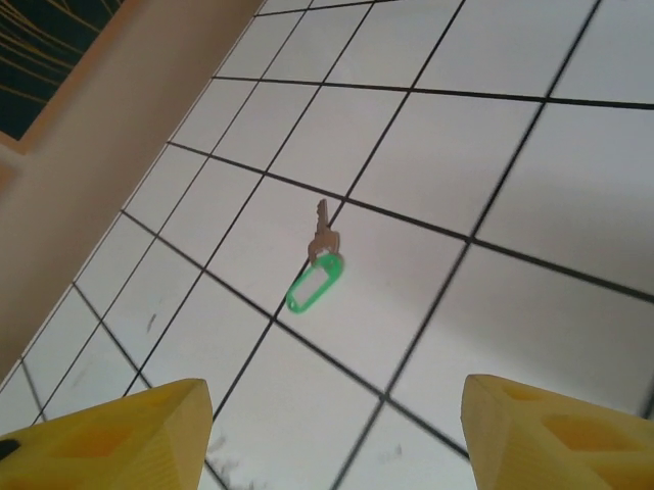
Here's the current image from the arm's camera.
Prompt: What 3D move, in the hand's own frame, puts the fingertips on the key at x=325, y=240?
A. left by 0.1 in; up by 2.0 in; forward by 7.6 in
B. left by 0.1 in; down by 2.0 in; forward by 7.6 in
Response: B

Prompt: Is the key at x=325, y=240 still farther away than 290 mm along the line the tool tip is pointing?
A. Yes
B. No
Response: B

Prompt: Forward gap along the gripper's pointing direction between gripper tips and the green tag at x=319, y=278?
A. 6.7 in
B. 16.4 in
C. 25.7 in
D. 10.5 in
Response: A

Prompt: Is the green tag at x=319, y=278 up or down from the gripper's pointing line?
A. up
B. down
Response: B

